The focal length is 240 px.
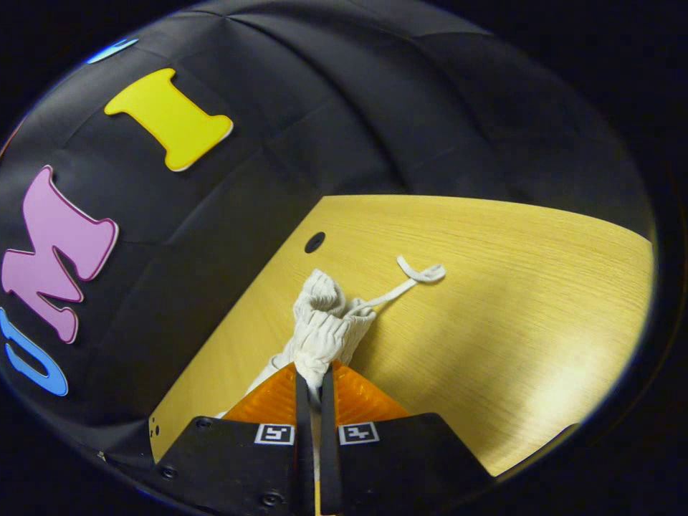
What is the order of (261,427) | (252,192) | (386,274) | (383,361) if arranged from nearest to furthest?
(261,427) → (383,361) → (386,274) → (252,192)

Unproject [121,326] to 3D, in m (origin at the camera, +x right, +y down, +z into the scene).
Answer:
(-0.514, 0.184, 0.325)

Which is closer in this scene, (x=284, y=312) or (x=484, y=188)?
(x=284, y=312)

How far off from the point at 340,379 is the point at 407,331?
123 mm

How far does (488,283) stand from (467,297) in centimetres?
2.7

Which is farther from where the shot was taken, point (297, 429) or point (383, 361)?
point (383, 361)

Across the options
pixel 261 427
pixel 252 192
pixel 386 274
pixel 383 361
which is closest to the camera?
pixel 261 427

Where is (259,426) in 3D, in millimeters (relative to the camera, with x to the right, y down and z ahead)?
(-27, 67, 56)

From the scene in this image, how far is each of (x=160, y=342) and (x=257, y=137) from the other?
614mm

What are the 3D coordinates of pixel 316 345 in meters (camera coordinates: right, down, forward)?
(-0.016, 0.060, 0.131)

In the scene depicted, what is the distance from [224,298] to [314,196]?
37.6 cm

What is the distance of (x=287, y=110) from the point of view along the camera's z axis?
1.446 ft

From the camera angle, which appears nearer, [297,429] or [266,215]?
[297,429]

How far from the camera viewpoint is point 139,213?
30.6 centimetres

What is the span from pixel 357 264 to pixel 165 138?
448mm

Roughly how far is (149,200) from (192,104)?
0.24 m

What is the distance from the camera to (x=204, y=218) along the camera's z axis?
16.25 inches

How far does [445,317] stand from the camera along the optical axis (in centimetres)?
19.7

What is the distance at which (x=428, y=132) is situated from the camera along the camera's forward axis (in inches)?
17.80

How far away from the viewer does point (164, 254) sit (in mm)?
372

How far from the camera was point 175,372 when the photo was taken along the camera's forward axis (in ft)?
1.45

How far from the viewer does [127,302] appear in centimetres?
33.2

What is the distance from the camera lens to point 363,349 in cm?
22.5
